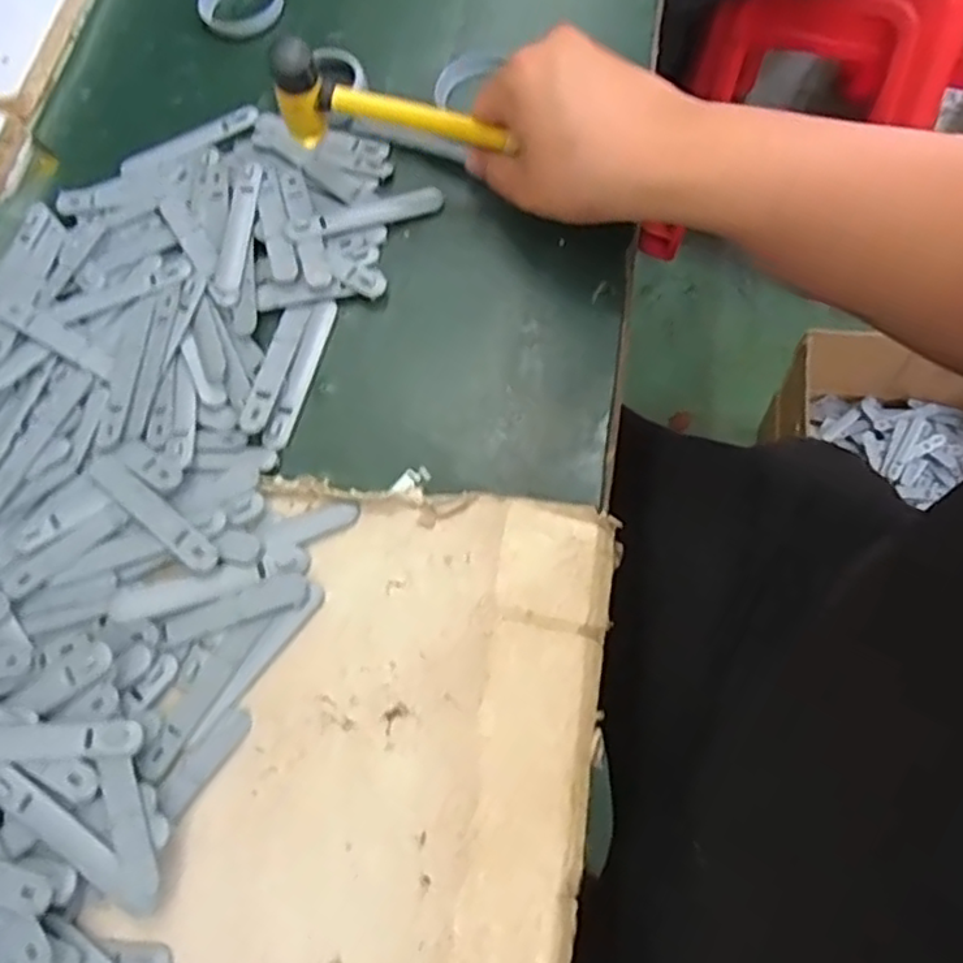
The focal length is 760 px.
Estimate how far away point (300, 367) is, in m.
0.42
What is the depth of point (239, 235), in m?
0.45
